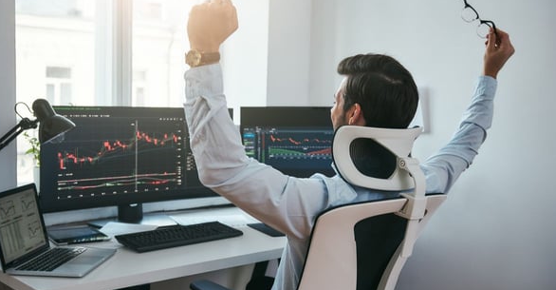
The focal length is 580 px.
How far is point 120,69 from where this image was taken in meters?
2.70

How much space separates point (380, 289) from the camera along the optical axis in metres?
1.36

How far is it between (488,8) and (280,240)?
1170 mm

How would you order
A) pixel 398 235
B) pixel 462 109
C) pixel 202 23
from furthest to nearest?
pixel 462 109 → pixel 398 235 → pixel 202 23

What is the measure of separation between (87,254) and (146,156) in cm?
56

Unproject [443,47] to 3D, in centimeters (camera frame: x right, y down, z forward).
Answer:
(67, -40, 237)

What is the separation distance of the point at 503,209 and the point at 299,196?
4.08 ft

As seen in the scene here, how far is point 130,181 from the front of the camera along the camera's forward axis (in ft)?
7.34

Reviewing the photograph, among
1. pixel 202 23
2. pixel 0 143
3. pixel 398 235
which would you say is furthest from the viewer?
pixel 0 143

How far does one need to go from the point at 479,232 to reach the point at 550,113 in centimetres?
53

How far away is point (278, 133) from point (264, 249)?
62 cm

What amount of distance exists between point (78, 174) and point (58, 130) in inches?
13.1

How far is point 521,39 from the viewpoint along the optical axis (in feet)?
6.88

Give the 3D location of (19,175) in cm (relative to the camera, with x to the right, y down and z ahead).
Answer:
(-100, 12, 226)

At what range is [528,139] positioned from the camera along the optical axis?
2.08 meters

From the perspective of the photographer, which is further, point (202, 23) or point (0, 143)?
point (0, 143)

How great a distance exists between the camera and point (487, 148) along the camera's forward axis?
7.28 feet

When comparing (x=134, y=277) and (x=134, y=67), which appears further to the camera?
(x=134, y=67)

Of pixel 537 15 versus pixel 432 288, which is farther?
pixel 432 288

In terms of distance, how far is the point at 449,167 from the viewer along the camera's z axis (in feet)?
5.26

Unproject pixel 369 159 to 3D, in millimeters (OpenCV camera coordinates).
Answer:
(208, 32, 1327)

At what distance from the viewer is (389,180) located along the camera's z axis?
50.0 inches

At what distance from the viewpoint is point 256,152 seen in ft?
8.01
